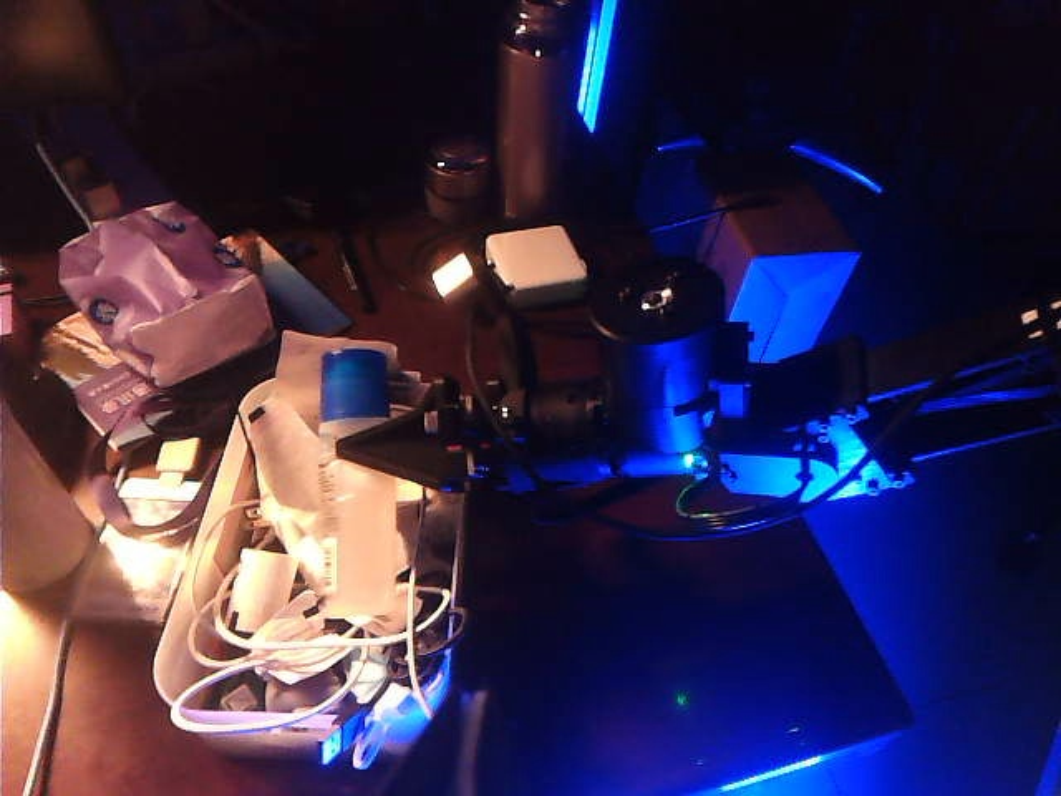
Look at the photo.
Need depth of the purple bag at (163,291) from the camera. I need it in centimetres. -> Roughly 54.1 cm
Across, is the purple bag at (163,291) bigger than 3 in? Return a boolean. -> True
